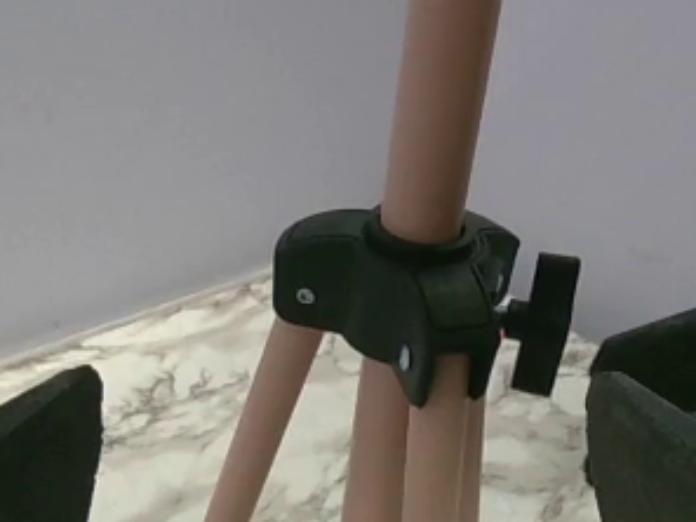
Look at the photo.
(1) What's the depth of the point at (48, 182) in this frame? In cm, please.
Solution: 66.7 cm
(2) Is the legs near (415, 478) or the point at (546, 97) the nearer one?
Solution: the legs near (415, 478)
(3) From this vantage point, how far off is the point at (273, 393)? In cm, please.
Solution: 24.6 cm
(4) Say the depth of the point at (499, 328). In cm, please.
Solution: 20.1 cm
